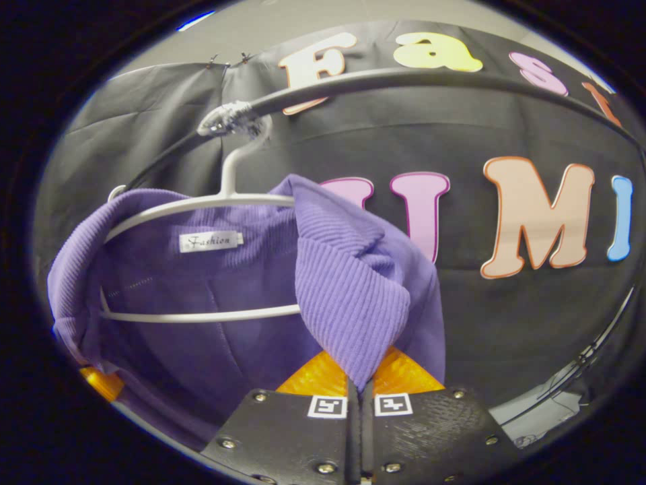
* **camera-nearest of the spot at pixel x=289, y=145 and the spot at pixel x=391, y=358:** the spot at pixel x=391, y=358
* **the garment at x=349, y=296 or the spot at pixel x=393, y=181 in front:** the garment at x=349, y=296
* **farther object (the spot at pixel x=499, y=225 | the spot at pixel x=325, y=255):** the spot at pixel x=499, y=225
